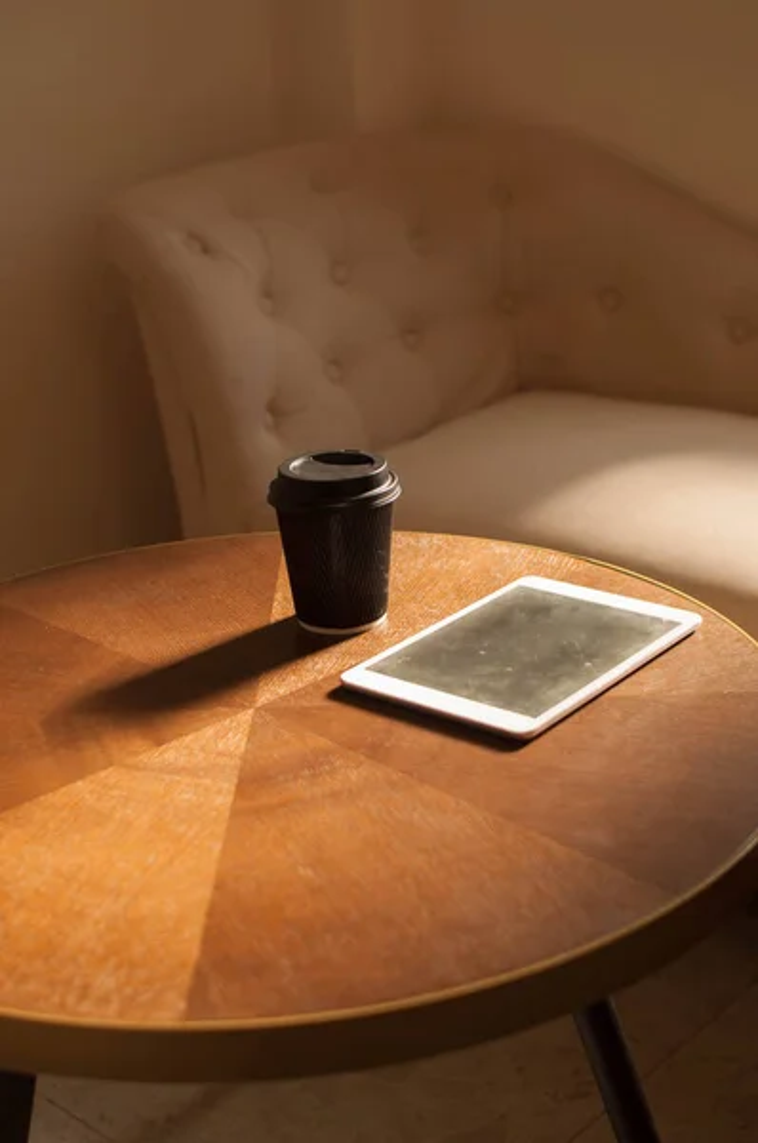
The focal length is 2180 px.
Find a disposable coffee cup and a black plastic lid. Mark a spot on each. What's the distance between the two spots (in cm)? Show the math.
Disposable coffee cup: pixel (336, 538), depth ≈ 141.5 cm
Black plastic lid: pixel (332, 481), depth ≈ 140.6 cm
Difference in the image plane ≈ 3.7 cm
Depth difference = 141.5 - 140.6 = 0.9 cm
Total distance = √(difference in the image plane² + depth difference²) = √(3.7² + 0.9²) = 3.8 cm
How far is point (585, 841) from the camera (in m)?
1.193
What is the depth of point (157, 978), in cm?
110.7
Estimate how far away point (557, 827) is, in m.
1.205
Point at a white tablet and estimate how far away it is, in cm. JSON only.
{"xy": [522, 656], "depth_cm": 138.1}
